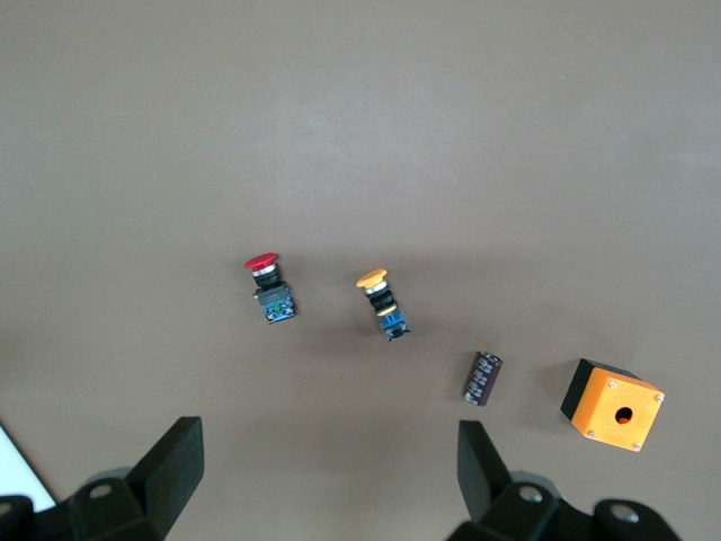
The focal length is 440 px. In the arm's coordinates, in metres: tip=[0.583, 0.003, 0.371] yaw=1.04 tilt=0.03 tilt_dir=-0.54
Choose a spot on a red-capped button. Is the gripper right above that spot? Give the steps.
Red-capped button: pixel (261, 262)
Going straight down, the gripper lands at: (351, 277)
Error right in the picture ≈ -0.101 m
Error up in the picture ≈ 0.024 m
Picture right, in the arm's axes = (cos(yaw), sin(yaw)) = (cos(1.04), sin(1.04)) = (0.506, 0.862)
Picture up, in the arm's axes = (-sin(yaw), cos(yaw)) = (-0.862, 0.506)
Move = error right · picture right + error up · picture up = -0.101 · (0.506, 0.862) + 0.024 · (-0.862, 0.506) = (-0.072, -0.075) m
New position = tip + move = (0.583, 0.003) + (-0.072, -0.075) = (0.511, -0.072) m
Distance to move = √((-0.072)² + (-0.075)²) = 0.104 m
Lined up (within 0.02 m)? 0.104 ≥ 0.02, so no
